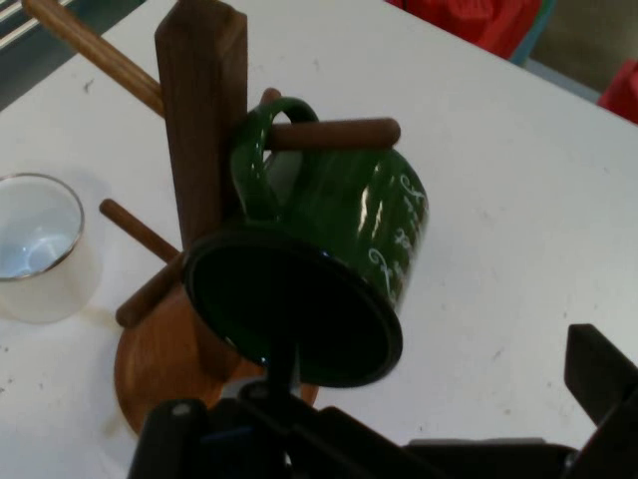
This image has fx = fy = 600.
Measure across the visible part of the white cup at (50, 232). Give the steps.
Real size ≈ 10.8 cm
Edges: (50, 177), (50, 321)
Size in pixels = 321 - 177 = 144 px
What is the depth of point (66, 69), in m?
0.606
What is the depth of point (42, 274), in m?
0.399
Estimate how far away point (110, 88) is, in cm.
59.9
